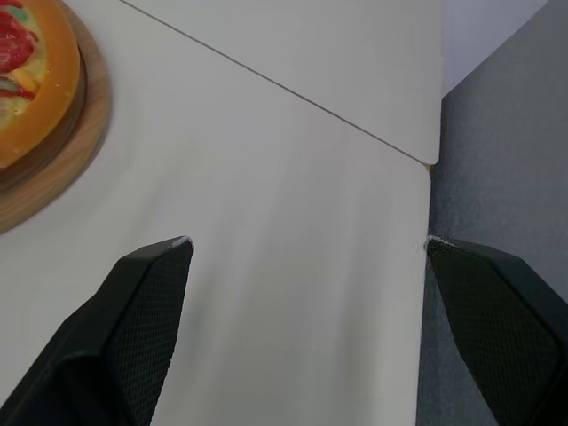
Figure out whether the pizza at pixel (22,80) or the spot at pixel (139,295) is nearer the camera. the spot at pixel (139,295)
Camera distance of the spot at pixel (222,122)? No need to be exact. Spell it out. two hundred seventeen millimetres
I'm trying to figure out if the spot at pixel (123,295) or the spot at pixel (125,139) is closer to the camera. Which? the spot at pixel (123,295)
